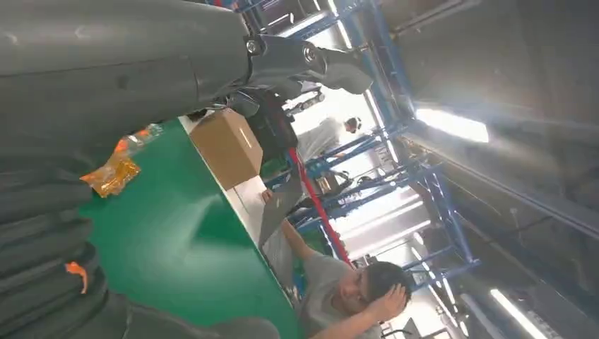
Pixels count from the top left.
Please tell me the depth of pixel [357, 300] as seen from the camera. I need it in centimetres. 99.2 centimetres from the camera.
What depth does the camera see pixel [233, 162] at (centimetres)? Around 87.9 centimetres.
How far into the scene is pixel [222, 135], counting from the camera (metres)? Depth: 0.858 metres.
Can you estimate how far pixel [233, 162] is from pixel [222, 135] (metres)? Straight line: 0.081 metres.
